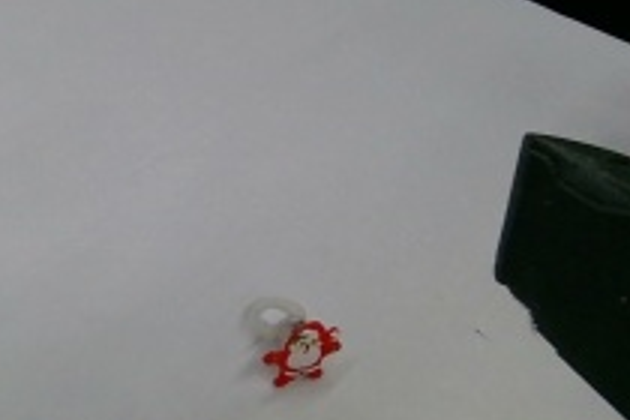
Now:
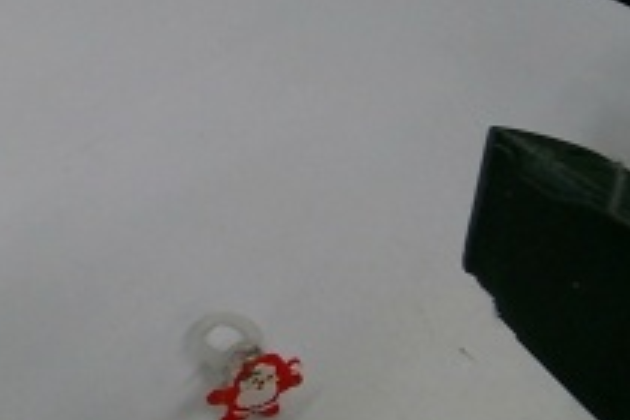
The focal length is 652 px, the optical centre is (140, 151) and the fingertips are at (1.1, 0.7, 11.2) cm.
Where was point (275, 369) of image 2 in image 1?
[318, 335]
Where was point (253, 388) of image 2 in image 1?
[301, 351]
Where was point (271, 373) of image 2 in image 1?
[315, 338]
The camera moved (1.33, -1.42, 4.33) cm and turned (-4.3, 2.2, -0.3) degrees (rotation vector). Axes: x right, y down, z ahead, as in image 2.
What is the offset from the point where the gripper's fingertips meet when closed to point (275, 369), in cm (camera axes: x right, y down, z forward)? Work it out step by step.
Same point in image 1: (318, 335)
Lens distortion: small
Without the rotation = (318, 335) rotated by (4.3, -2.2, 0.3) degrees = (288, 283)
Parallax in y = 283 - 369 = -86 px
Pixels from centre = 283 - 151 = 132 px
Depth = (focal length × move down - pixels from centre × move ahead) / parallax = (652 × (-1.42) - 132 × 4.33) / (-86) = (-925.84 - 571.56) / (-86) = -1497.4 / (-86) = 17.4 cm
Right of the camera = (x - centre x) × depth / focal length = (275 - 140) × 17.4 / 652 = 3.6 cm
Down from the camera = (y - centre y) × depth / focal length = (369 - 151) × 17.4 / 652 = 5.8 cm
Offset = (right, down, depth) - fingertips = (3.6, 5.8, 17.4) - (1.1, 0.7, 11.2) = (2.5, 5.1, 6.2) cm
Between the fingers? no
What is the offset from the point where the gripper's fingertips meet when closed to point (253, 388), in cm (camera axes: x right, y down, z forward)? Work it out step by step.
Same point in image 1: (301, 351)
Lens distortion: small
Without the rotation = (301, 351) rotated by (4.3, -2.2, 0.3) degrees = (271, 298)
Parallax in y = 298 - 388 = -90 px
Pixels from centre = 298 - 151 = 147 px
Depth = (focal length × move down - pixels from centre × move ahead) / parallax = (652 × (-1.42) - 147 × 4.33) / (-90) = (-925.84 - 636.51) / (-90) = -1562.35 / (-90) = 17.4 cm
Right of the camera = (x - centre x) × depth / focal length = (253 - 140) × 17.4 / 652 = 3.0 cm
Down from the camera = (y - centre y) × depth / focal length = (388 - 151) × 17.4 / 652 = 6.3 cm
Offset = (right, down, depth) - fingertips = (3.0, 6.3, 17.4) - (1.1, 0.7, 11.2) = (1.9, 5.6, 6.2) cm
Between the fingers? no
